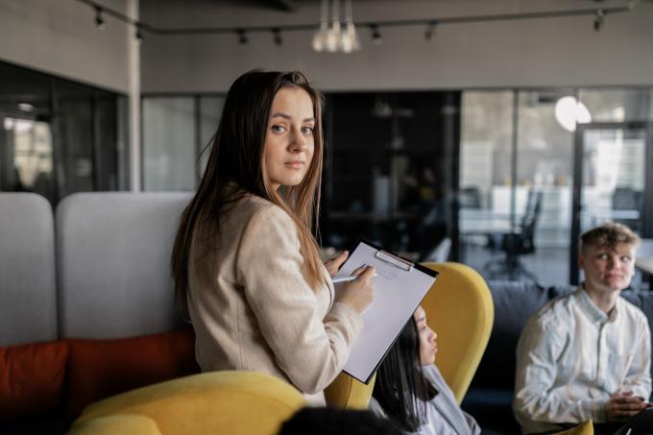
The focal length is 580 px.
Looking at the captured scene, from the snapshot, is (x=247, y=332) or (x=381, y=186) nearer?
(x=247, y=332)

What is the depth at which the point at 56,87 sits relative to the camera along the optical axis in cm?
672

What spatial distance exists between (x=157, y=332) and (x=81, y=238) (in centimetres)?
59

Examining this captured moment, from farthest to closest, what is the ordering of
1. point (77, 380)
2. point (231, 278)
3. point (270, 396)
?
1. point (77, 380)
2. point (231, 278)
3. point (270, 396)

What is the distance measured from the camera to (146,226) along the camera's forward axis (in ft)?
9.32

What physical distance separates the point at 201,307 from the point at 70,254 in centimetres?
184

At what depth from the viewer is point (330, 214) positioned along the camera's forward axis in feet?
27.3

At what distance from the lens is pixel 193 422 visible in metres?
0.95

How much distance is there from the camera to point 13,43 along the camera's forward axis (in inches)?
236

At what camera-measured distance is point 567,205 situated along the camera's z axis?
768 centimetres

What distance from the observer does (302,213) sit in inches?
56.2

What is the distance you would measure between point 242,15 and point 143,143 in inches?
93.1

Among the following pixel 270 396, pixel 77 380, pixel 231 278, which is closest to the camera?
pixel 270 396

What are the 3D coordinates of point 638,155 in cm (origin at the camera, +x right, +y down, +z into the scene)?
(402, -80, 750)

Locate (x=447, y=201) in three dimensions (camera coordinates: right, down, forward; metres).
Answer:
(1.65, -0.22, 7.98)

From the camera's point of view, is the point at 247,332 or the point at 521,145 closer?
the point at 247,332

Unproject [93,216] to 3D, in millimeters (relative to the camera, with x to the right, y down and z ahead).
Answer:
(-1113, -5, 2781)

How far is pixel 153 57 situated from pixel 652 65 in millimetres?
6795

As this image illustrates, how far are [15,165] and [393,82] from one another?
4752mm

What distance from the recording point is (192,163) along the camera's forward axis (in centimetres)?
859

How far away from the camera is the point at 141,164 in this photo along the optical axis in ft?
28.3

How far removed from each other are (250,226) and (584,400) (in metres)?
1.56

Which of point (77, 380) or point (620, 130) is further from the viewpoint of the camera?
point (620, 130)
